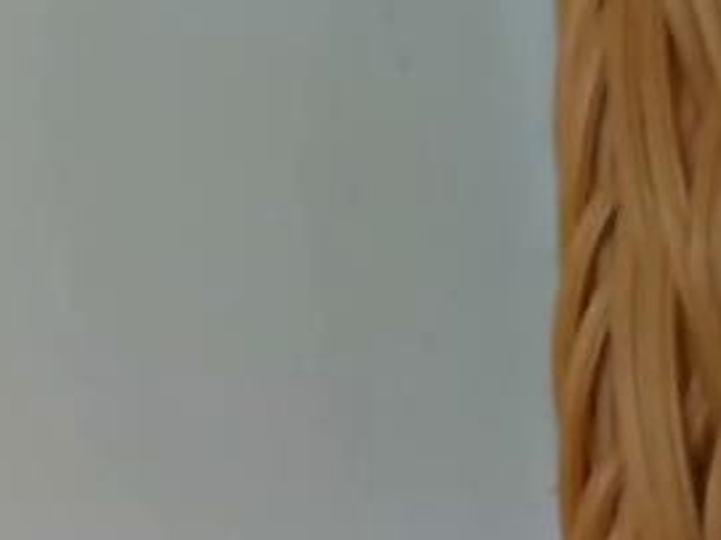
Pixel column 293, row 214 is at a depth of 31.9cm.
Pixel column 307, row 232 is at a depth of 32.0cm.
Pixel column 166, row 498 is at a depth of 29.4cm.
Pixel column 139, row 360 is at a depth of 29.5cm.
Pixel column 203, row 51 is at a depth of 31.4cm.
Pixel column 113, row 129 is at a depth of 30.0cm.
